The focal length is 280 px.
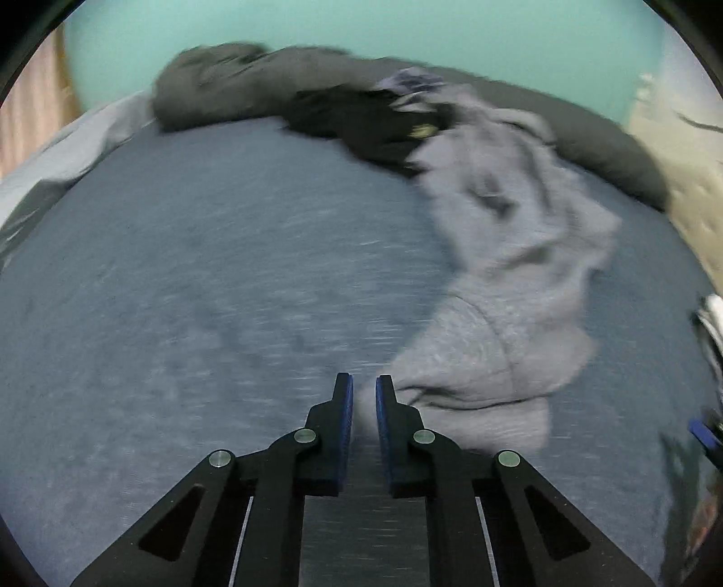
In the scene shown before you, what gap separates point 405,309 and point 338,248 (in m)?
0.093

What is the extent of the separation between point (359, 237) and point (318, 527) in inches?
10.24

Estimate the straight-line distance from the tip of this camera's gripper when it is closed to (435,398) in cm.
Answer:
5.9

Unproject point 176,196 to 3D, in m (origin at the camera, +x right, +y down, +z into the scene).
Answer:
(-0.276, -0.166, 0.323)

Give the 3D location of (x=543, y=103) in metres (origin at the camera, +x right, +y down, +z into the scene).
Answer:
(0.505, -0.567, 0.488)

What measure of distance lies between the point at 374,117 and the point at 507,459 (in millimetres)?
494

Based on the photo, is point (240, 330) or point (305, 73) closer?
point (240, 330)

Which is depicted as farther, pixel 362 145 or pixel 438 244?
pixel 362 145

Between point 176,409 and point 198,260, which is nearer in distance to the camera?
point 176,409

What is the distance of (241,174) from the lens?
356 mm

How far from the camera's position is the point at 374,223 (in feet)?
0.972

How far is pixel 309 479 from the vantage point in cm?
6.5

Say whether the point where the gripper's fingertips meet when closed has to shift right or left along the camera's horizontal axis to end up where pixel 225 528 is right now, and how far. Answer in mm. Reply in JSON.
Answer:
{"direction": "left", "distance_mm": 35}

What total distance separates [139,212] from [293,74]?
43.9 cm

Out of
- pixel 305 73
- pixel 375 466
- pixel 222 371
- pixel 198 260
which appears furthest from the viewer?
pixel 305 73

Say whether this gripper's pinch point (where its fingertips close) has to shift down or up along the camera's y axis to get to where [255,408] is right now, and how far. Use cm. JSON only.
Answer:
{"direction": "down", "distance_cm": 3.6}

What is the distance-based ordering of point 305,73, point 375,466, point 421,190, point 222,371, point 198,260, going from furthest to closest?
point 305,73 > point 421,190 > point 198,260 > point 222,371 > point 375,466

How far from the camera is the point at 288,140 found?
433 millimetres

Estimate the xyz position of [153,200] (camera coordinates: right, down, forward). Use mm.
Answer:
(-323, -166, 318)

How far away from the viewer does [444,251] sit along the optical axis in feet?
0.919

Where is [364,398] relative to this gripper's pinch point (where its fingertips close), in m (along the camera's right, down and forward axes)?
(0.002, 0.027, 0.052)

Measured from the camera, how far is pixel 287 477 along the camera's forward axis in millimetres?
61

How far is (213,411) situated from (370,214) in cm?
25.5

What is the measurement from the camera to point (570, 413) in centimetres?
18.2

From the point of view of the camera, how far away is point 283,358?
7.80 inches

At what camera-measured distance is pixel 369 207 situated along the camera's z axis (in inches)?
12.36

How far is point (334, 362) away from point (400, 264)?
0.117 meters
